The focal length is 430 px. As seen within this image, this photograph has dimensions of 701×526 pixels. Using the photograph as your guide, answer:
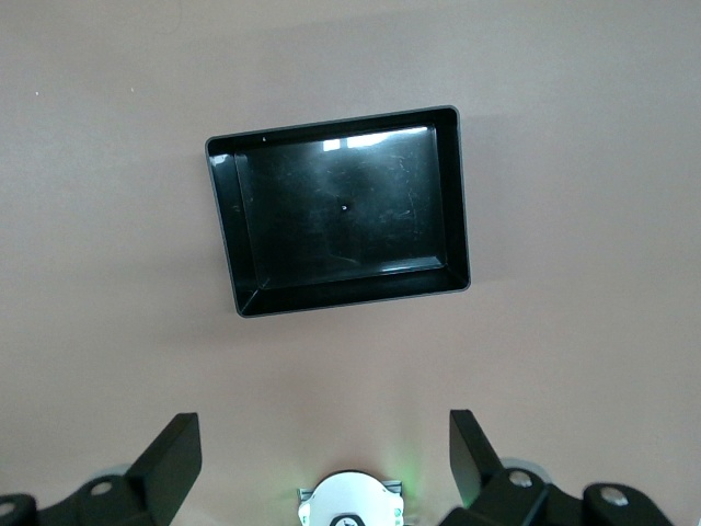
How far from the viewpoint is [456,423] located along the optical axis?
0.491ft

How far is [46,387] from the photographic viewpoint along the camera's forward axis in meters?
0.705

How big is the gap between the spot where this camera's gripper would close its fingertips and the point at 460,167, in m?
0.446

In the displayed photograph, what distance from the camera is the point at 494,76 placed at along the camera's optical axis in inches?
23.42

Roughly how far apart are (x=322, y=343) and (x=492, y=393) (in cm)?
29.5

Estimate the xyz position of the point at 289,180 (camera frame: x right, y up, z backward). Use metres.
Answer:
(-0.094, 0.125, -0.629)

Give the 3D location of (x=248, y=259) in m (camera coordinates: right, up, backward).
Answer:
(-0.156, 0.008, -0.631)

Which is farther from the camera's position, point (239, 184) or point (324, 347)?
point (324, 347)

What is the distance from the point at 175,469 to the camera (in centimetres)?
12.9

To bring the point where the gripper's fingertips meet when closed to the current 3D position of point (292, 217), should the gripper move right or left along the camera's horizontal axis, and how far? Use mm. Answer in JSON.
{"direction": "left", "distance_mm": 80}

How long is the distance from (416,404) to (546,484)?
635 mm

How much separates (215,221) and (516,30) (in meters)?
0.511

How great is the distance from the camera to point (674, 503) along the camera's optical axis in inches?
29.34

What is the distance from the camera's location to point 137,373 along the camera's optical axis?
2.291 ft

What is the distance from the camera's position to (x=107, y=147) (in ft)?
2.035

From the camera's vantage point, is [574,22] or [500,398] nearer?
[574,22]

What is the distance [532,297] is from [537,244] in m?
0.084

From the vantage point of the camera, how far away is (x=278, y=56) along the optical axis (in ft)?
1.943

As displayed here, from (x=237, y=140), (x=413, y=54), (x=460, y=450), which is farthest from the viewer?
(x=413, y=54)

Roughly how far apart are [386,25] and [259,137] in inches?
9.39

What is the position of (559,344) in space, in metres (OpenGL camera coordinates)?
(0.333, -0.129, -0.682)

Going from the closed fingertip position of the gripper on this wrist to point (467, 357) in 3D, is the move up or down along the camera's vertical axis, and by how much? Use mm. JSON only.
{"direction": "down", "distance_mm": 92}

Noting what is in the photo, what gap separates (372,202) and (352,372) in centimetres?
27.8

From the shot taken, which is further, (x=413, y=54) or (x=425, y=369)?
(x=425, y=369)

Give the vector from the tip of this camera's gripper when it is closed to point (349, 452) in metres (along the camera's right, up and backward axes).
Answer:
(0.005, -0.263, -0.564)

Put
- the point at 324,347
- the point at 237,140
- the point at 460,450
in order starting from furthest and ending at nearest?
the point at 324,347 > the point at 237,140 > the point at 460,450

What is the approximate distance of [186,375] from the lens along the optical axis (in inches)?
27.52
